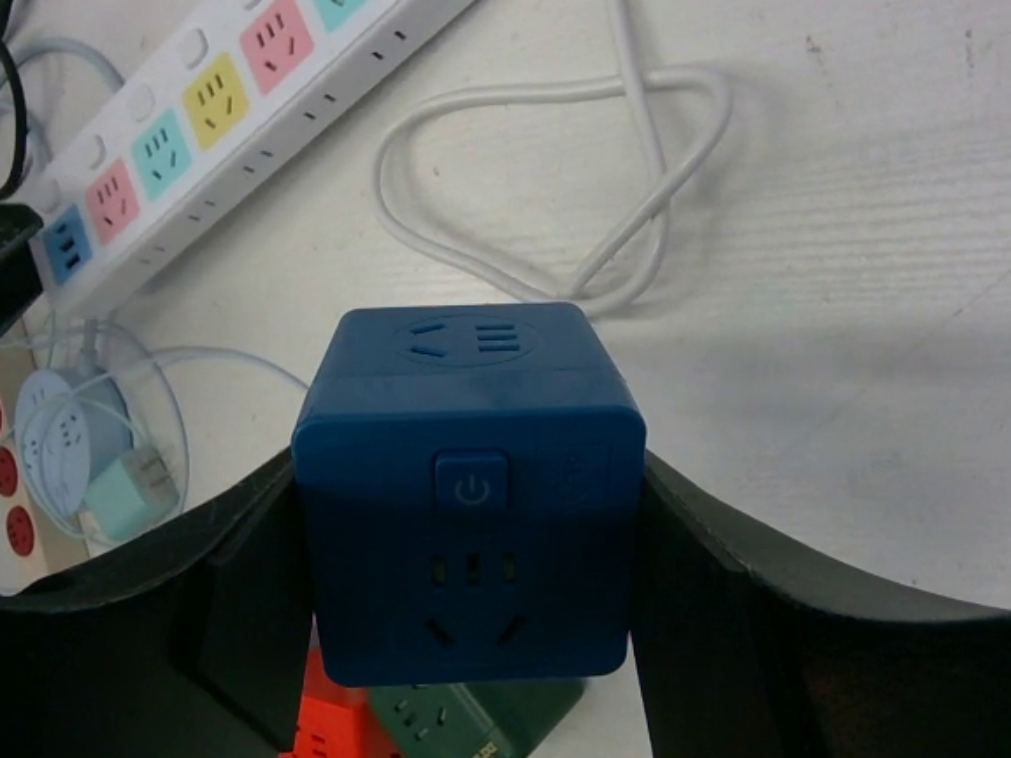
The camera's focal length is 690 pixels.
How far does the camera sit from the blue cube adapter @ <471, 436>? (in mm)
It's about 110 mm away.

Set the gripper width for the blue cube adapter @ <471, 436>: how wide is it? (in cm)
Around 5.5 cm, I'd say.

